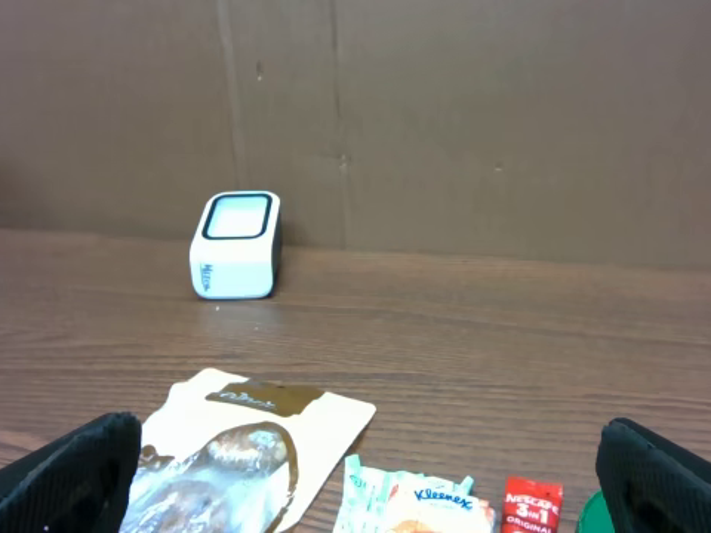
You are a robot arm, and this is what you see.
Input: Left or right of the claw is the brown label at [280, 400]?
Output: Left
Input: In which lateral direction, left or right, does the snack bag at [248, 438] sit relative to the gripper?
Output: Left
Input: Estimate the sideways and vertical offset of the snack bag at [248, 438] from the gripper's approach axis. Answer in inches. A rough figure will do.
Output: 3 in left; 7 in down
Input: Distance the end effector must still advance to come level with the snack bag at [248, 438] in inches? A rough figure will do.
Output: 7 in
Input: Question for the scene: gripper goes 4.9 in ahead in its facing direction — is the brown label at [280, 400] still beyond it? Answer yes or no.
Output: Yes
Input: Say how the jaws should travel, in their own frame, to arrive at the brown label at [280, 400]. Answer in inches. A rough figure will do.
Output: 3 in left; 7 in down; 9 in forward
